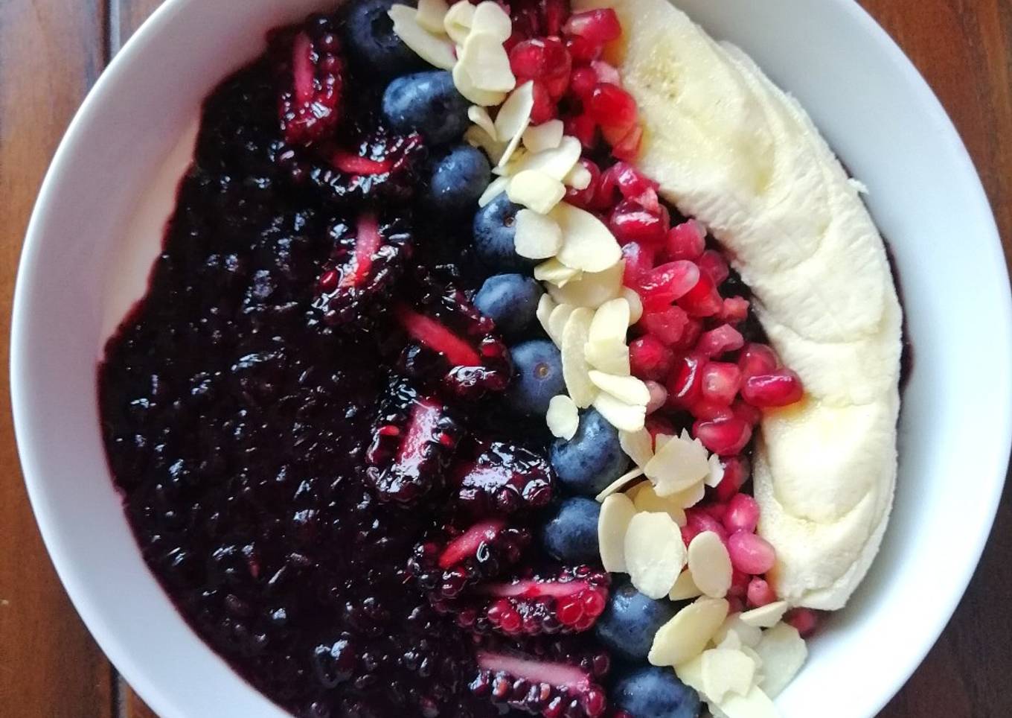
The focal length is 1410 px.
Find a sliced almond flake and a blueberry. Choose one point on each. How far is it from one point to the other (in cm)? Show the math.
Sliced almond flake: at (578, 357), depth ≈ 25.3 cm
Blueberry: at (589, 456), depth ≈ 25.0 cm
Difference across the image ≈ 1.8 cm
Depth difference = 25.3 − 25.0 = 0.3 cm
Distance = √(difference across the image² + depth difference²) = √(1.8² + 0.3²) = 1.8 cm
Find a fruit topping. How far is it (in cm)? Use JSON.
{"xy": [312, 85], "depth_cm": 25.2}
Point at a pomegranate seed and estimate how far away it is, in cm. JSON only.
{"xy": [668, 284], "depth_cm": 25.2}
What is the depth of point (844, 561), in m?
0.25
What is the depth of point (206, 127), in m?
0.26
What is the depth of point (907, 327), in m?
0.26
